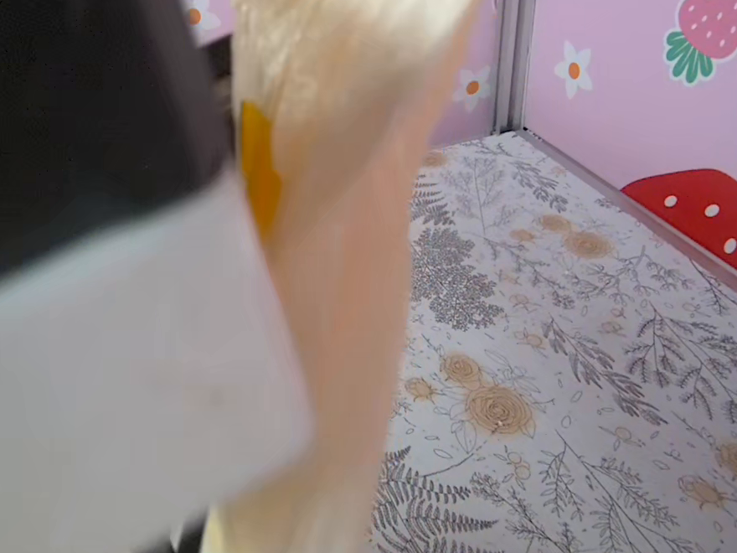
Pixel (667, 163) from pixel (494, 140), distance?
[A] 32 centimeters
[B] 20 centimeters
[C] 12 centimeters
[B] 20 centimeters
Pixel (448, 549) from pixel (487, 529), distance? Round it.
3 centimeters
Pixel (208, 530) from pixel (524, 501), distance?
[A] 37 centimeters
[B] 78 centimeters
[A] 37 centimeters
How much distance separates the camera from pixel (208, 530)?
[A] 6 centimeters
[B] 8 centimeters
[B] 8 centimeters
